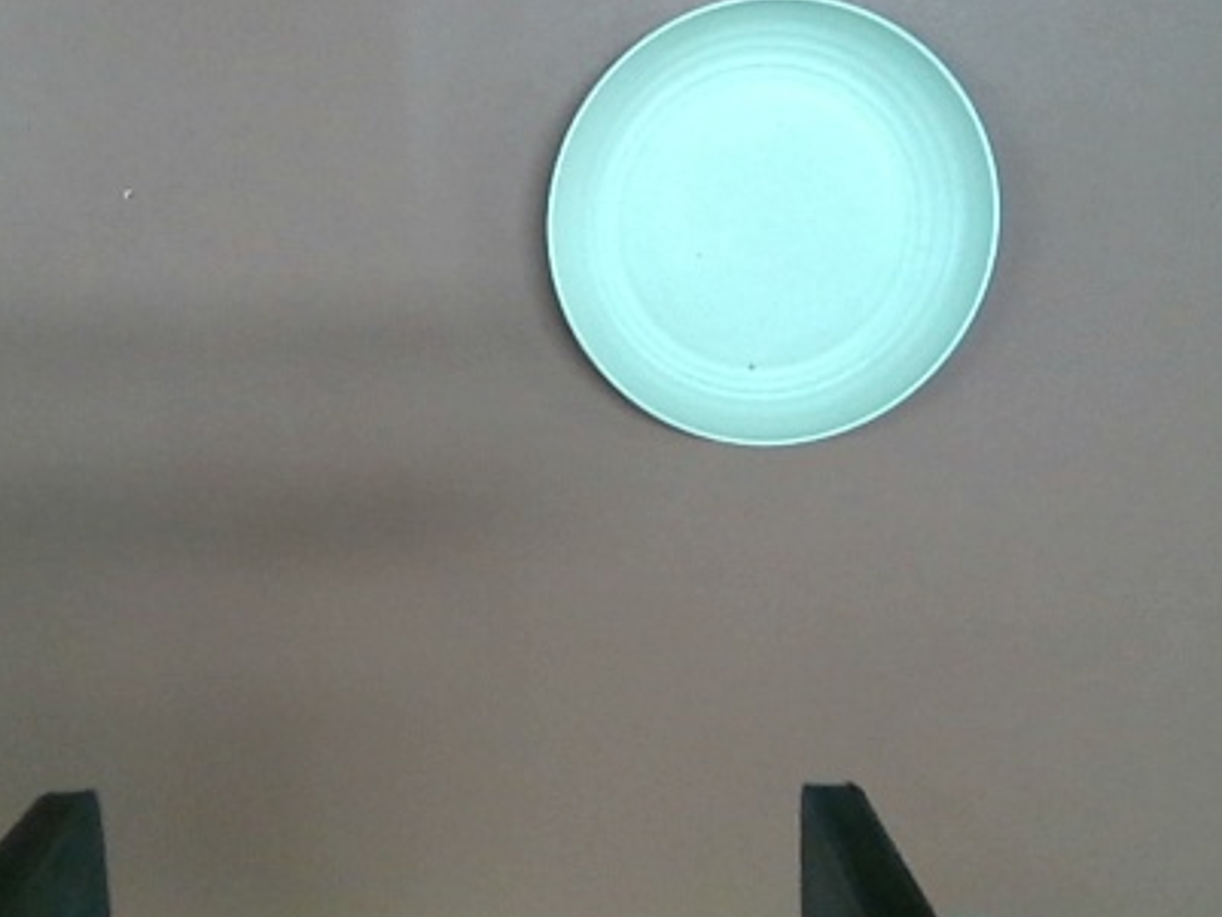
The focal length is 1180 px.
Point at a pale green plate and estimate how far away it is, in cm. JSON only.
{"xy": [778, 178], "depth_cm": 60.2}
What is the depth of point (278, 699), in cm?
67.4
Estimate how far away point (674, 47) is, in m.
0.584
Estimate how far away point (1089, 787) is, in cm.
66.1
